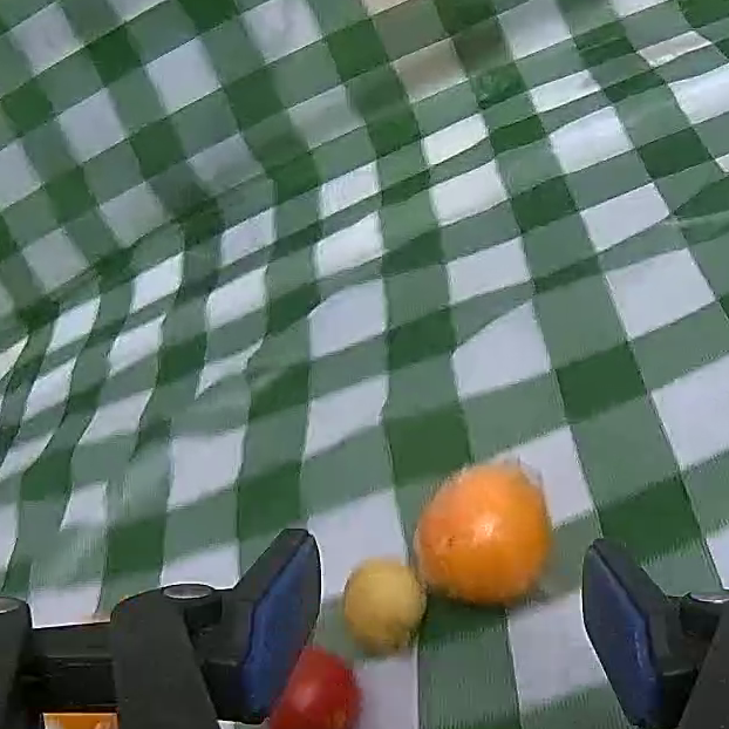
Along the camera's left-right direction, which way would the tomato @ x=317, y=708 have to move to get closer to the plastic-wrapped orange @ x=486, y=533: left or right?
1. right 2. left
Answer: 1
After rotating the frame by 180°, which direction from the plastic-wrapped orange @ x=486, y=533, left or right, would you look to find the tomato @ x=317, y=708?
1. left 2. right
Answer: 2
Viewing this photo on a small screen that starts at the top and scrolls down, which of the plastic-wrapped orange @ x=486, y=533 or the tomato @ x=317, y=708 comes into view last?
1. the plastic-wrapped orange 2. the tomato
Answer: 2
